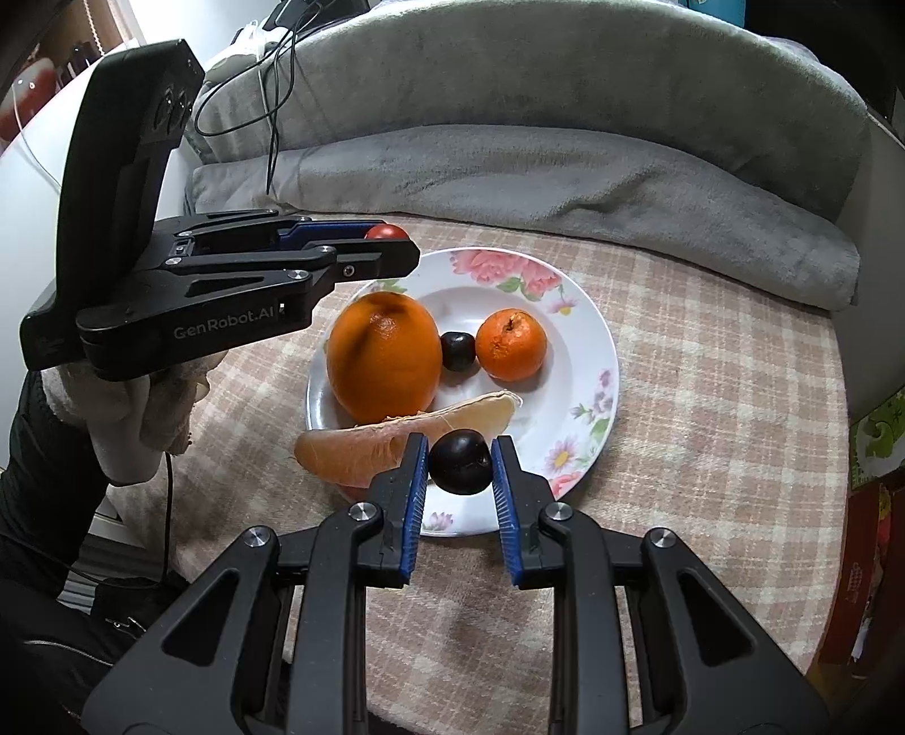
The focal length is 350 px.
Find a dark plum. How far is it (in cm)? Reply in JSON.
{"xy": [457, 351], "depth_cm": 20.4}
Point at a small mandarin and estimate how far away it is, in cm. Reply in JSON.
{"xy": [511, 342], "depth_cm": 18.2}
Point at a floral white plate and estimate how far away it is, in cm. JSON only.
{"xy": [589, 317], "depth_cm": 18.6}
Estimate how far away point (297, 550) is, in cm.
6.6
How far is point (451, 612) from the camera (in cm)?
14.6
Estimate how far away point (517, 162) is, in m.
0.249
